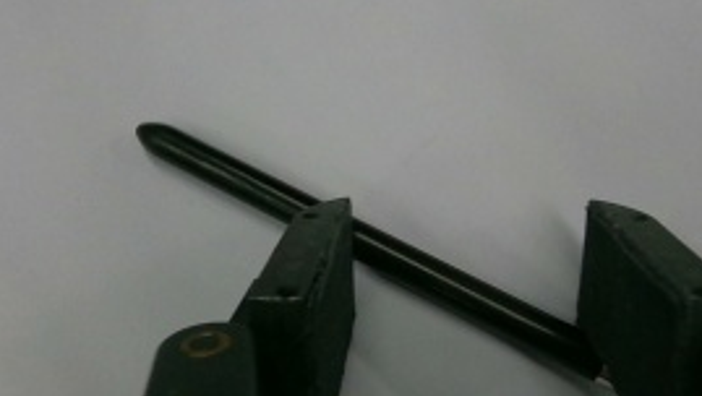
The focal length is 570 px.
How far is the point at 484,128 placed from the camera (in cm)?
11.9

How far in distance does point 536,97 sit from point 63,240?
102mm

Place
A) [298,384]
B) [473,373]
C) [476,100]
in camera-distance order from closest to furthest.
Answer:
[298,384], [473,373], [476,100]

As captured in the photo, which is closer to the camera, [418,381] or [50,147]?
[418,381]

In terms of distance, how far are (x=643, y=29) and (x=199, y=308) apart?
11.4cm

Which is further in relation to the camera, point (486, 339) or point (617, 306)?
point (486, 339)

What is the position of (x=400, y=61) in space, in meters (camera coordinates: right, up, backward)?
(0.011, 0.031, -0.128)

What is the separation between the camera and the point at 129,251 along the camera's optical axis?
0.119 m

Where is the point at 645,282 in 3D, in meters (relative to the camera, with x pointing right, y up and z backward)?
(0.038, -0.011, -0.068)

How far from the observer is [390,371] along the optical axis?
0.341 feet

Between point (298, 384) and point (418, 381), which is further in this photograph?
point (418, 381)

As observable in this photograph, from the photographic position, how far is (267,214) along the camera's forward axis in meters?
0.118

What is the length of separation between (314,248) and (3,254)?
77mm

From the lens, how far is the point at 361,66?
0.421 ft

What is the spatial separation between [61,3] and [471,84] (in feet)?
0.322

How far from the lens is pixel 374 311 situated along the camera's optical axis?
0.108 m

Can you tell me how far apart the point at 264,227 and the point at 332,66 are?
1.57 inches

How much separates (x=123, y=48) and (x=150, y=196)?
0.038m

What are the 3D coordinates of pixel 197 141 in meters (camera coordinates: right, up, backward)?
(-0.032, 0.012, -0.123)

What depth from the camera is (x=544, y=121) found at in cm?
11.8

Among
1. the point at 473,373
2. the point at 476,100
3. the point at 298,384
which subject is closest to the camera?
the point at 298,384

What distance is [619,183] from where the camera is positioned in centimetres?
11.2

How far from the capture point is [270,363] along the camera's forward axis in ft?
0.224
